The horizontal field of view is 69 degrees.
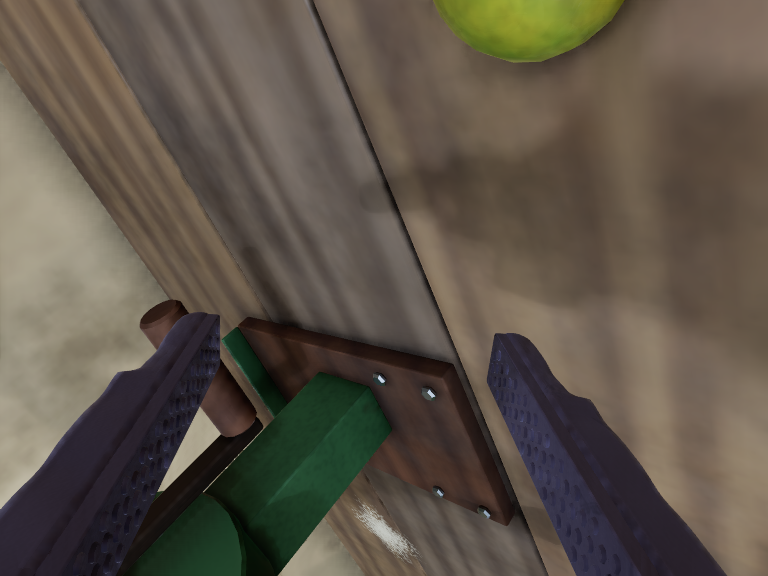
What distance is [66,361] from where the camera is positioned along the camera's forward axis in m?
0.59

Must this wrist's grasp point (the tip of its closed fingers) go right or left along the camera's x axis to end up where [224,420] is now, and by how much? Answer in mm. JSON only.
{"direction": "left", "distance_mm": 93}

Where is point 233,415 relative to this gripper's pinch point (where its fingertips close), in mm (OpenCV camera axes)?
(-88, 63, 186)

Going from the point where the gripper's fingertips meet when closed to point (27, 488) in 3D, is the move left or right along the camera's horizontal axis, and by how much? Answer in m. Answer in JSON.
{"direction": "left", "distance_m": 0.048}

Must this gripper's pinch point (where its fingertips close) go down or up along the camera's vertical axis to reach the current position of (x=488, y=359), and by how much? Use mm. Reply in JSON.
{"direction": "down", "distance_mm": 24}

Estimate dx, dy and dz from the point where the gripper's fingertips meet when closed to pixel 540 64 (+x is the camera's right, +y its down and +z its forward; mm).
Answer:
(64, -98, 31)

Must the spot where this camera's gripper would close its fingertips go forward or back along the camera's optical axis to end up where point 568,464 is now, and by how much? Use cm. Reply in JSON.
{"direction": "back", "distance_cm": 5.8}

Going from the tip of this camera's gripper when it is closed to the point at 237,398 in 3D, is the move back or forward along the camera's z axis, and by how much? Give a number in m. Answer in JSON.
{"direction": "forward", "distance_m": 0.187}

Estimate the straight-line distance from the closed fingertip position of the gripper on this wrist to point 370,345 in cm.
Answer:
23.9

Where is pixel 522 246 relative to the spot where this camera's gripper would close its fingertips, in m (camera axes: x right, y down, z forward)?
(0.072, -0.038, 0.090)

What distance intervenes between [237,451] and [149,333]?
10.0 centimetres

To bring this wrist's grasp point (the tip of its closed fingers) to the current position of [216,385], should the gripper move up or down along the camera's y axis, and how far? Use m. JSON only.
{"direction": "down", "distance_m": 0.042}

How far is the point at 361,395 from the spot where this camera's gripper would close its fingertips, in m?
0.25

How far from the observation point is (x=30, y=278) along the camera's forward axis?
563 millimetres

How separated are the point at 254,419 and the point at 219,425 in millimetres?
22

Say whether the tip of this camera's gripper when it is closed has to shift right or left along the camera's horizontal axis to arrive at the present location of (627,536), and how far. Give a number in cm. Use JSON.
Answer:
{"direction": "right", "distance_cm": 4.7}

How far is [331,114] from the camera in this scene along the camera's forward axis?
0.28m

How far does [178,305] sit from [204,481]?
11.3cm

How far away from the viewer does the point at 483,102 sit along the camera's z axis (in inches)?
8.75

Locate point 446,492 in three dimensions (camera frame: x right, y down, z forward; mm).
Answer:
(51, 167, 453)
